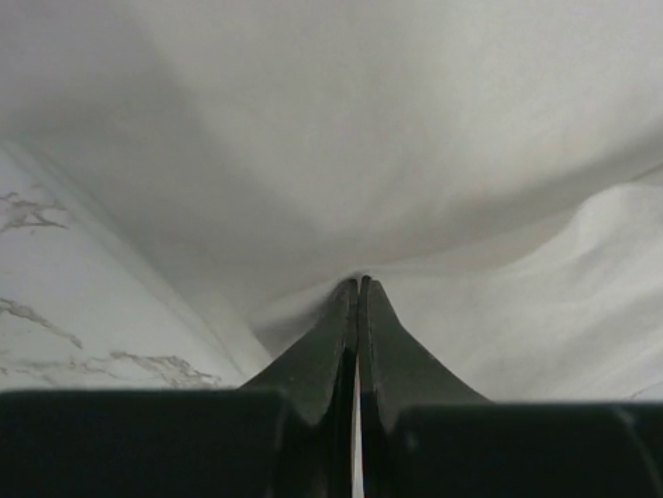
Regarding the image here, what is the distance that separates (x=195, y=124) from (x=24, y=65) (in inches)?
1.48

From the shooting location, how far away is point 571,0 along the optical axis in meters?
0.134

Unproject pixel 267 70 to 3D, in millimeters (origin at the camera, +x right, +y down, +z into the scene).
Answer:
(-16, -43, 132)

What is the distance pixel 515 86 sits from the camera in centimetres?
14.5

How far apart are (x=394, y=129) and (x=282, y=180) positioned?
33mm

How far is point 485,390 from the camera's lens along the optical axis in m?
0.213

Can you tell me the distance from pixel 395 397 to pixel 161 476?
0.154ft

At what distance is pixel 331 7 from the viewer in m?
0.127

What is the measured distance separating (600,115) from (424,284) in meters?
0.073

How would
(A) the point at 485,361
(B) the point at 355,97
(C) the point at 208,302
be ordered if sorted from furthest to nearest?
(A) the point at 485,361, (C) the point at 208,302, (B) the point at 355,97

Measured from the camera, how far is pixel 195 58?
12.6cm

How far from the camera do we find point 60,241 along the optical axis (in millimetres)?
149

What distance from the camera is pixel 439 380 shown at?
83 mm

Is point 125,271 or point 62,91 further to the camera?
point 125,271

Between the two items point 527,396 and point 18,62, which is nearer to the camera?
point 18,62

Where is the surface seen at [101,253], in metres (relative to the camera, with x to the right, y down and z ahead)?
(-0.062, 0.001, 0.153)

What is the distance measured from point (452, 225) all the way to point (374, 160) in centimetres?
3.4

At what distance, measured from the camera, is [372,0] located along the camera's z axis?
12.8 centimetres

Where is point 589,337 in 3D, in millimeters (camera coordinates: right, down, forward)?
(97, 33, 202)

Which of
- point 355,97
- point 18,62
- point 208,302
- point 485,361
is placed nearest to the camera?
point 18,62

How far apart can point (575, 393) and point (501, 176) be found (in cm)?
11.1

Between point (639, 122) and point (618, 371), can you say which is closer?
point (639, 122)

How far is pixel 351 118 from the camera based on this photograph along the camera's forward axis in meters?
0.144
